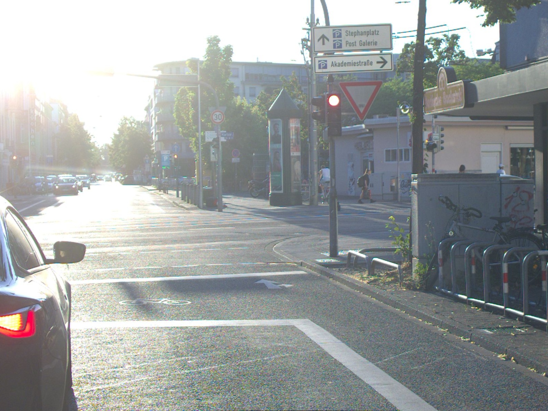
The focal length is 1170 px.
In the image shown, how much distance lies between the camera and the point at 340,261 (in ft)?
67.4

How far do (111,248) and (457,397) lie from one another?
1753 cm

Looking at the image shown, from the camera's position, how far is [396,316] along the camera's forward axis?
1319 centimetres

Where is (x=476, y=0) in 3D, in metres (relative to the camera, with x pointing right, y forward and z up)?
(2.79, 16.12, 2.80)

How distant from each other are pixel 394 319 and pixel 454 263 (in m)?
2.52

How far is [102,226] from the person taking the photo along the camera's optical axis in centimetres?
3406

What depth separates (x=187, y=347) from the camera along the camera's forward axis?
423 inches

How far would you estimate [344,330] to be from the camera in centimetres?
1184

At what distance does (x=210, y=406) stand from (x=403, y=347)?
3389 mm

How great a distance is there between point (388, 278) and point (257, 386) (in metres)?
8.58

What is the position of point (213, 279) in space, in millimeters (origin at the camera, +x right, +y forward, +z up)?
(-918, 17785, -1113)

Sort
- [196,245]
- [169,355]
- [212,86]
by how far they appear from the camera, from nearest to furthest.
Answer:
[169,355], [196,245], [212,86]

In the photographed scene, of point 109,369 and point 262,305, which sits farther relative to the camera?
point 262,305

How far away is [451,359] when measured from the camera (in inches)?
399

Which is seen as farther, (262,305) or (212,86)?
(212,86)

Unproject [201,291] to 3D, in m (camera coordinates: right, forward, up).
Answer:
(-0.98, 15.95, -1.16)

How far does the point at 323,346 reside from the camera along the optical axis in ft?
35.5

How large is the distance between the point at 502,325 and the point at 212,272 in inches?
319

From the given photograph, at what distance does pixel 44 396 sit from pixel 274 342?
6328 mm

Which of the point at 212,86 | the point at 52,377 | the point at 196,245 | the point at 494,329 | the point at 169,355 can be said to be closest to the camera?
the point at 52,377

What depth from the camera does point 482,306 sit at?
43.0ft

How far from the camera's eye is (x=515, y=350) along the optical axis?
1019 cm

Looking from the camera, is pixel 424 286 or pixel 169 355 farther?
pixel 424 286
